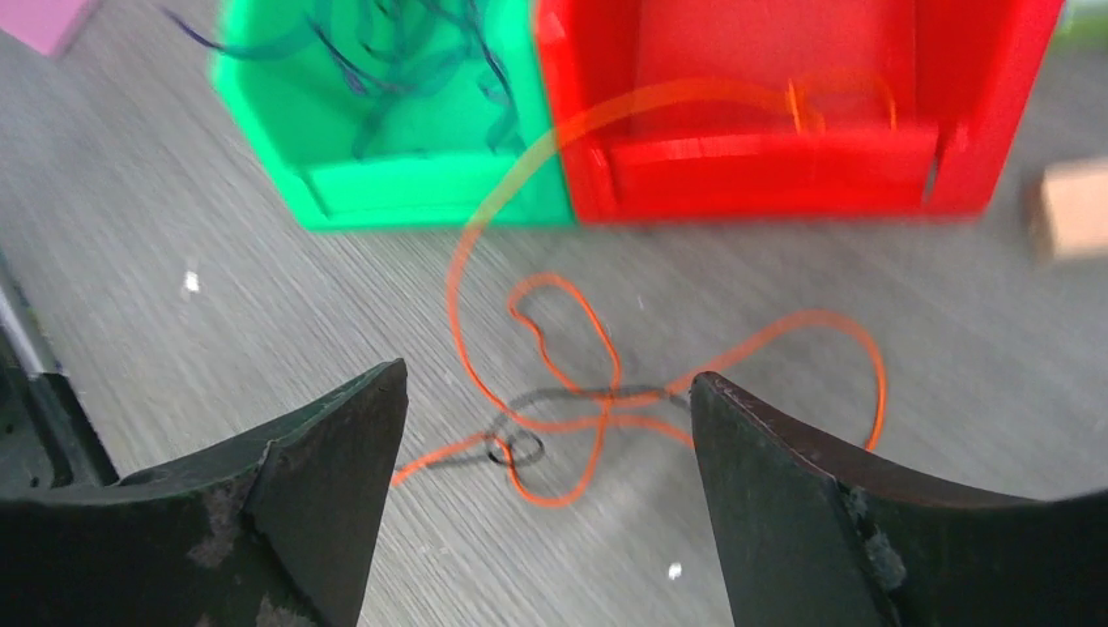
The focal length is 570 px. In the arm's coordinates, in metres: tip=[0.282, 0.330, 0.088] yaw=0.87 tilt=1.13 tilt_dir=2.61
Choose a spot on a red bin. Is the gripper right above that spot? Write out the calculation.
Red bin: pixel (870, 131)
Spot straight below the gripper: (611, 397)
Gap right in the image ≈ 0.087 m
Gap up in the image ≈ 0.068 m
Image right, in the arm's axes = (cos(yaw), sin(yaw)) = (cos(0.87), sin(0.87)) = (0.645, 0.764)
Image up, in the arm's axes = (-sin(yaw), cos(yaw)) = (-0.764, 0.645)
Move = gap right × image right + gap up × image up = 0.087 × (0.645, 0.764) + 0.068 × (-0.764, 0.645) = (0.004, 0.110) m
Target = tip + move = (0.282, 0.330) + (0.004, 0.110) = (0.286, 0.440) m
Length of the move = √(0.004² + 0.110²) = 0.110 m
Lined up (within 0.02 m)? 0.110 ≥ 0.02, so no
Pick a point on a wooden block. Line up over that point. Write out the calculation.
Wooden block: pixel (1072, 208)
Spot straight below the gripper: (611, 397)
Gap right in the image ≈ 0.142 m
Gap up in the image ≈ 0.050 m
Image right, in the arm's axes = (cos(yaw), sin(yaw)) = (cos(0.87), sin(0.87)) = (0.645, 0.764)
Image up, in the arm's axes = (-sin(yaw), cos(yaw)) = (-0.764, 0.645)
Move = gap right × image right + gap up × image up = 0.142 × (0.645, 0.764) + 0.050 × (-0.764, 0.645) = (0.053, 0.141) m
Target = tip + move = (0.282, 0.330) + (0.053, 0.141) = (0.335, 0.471) m
Length of the move = √(0.053² + 0.141²) = 0.151 m
Lined up before the move (within 0.02 m)? 0.151 ≥ 0.02, so no
